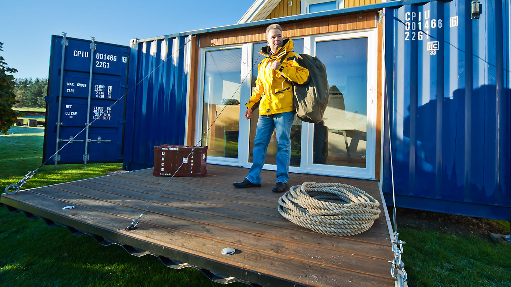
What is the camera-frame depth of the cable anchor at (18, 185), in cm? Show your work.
Edge pixels: (4, 192), (38, 169)
Physical size parallel to the image plane ≈ 36.8 cm
Size in the image = √((38 − 4)² + (192 − 169)²) = 41 px
Focal length ≈ 250 px
Distance from the camera = focal length × physical size ÷ size in the image = 250 × 36.8 ÷ 41 = 224.4 cm
